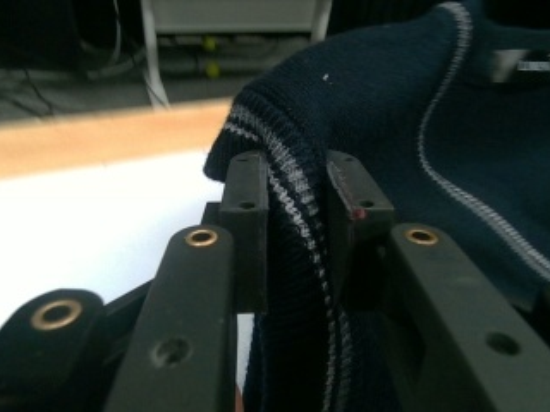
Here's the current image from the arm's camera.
What distance is point [88, 28] from the camera at?
58.1 inches.
What distance is point [102, 191] from the camera at?
10.7 inches.
What distance is point [172, 177] from the camera at?
11.5 inches.
